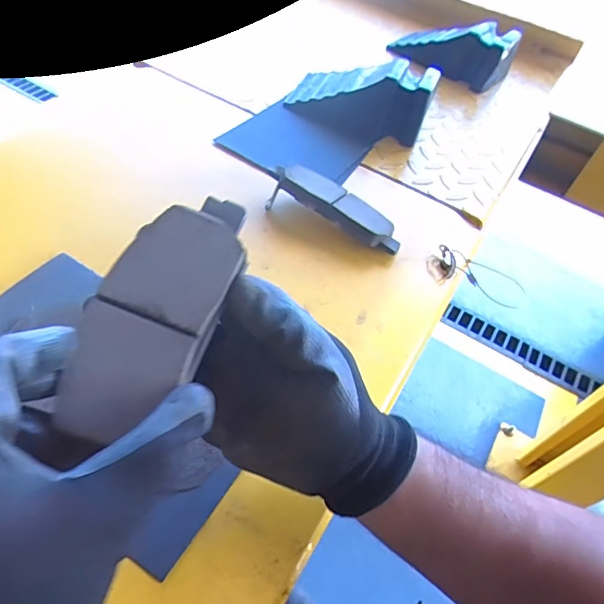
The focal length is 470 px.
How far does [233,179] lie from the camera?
49.1cm

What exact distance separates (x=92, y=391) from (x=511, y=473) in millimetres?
1683

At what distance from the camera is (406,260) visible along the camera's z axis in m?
0.454

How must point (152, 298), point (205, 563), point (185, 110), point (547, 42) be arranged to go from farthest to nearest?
1. point (547, 42)
2. point (185, 110)
3. point (205, 563)
4. point (152, 298)

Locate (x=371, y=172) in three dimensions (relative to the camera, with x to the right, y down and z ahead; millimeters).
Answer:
(78, -145, 534)

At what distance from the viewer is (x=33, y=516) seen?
15.3 centimetres

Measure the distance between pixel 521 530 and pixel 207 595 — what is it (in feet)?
0.597

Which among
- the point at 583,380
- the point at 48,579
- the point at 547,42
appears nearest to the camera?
the point at 48,579

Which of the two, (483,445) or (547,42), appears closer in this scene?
(547,42)

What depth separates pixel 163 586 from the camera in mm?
262

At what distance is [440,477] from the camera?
0.271m

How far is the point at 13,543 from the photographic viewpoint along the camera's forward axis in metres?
0.147

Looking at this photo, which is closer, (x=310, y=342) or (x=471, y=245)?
(x=310, y=342)

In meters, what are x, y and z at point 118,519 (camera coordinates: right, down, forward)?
(-0.066, 0.078, 0.171)

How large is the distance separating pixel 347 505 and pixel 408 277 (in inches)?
9.13

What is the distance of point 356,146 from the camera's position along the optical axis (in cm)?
57.0

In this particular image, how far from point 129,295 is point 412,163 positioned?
0.430 m

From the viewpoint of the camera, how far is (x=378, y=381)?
38.3 cm

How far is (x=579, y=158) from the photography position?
84.9 cm

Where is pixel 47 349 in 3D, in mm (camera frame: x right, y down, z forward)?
(-105, 19, 195)

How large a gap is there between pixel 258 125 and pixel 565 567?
1.679ft

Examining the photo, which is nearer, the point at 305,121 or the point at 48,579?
the point at 48,579

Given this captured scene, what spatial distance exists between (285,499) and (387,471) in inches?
2.95
